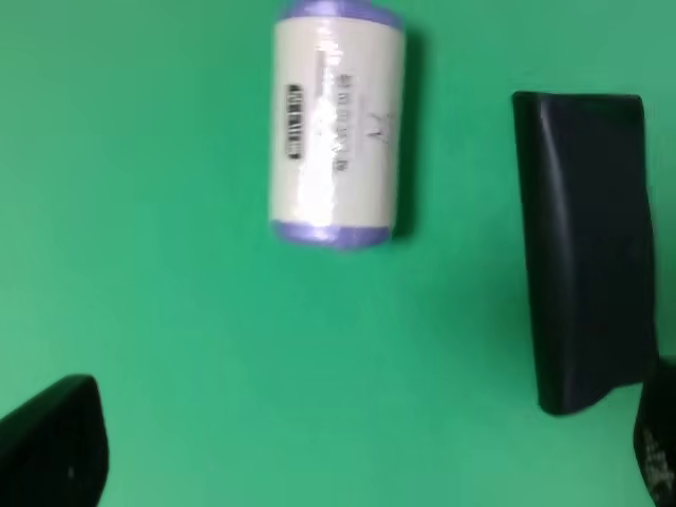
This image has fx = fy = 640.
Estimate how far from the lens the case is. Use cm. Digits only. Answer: 30.9
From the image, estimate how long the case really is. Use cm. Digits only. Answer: 15.3
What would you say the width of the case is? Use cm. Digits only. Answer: 6.3
